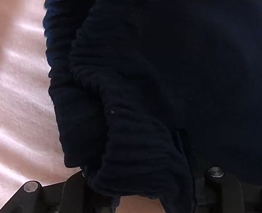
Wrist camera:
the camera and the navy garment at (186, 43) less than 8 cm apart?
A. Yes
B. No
B. No
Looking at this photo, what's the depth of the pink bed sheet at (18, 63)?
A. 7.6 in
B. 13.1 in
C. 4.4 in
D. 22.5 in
C. 4.4 in
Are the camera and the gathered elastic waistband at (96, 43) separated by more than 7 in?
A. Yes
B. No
B. No
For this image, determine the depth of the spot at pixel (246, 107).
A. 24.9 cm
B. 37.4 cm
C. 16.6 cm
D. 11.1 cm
D. 11.1 cm
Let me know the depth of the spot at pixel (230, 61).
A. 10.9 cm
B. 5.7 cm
A. 10.9 cm
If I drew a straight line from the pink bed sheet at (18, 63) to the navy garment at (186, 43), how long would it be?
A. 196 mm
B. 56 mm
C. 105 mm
C. 105 mm
